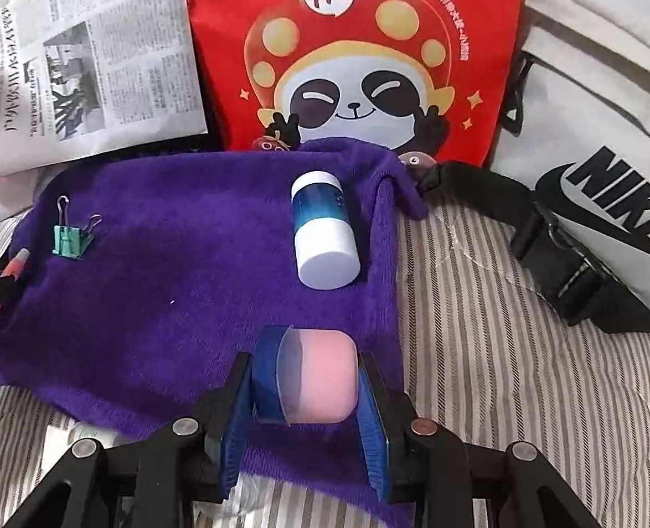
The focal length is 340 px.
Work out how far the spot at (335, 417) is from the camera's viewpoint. ~11 cm
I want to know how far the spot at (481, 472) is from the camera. ~6 cm
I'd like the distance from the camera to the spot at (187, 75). ~21 cm
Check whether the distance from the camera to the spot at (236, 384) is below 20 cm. yes
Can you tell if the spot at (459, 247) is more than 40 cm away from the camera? no
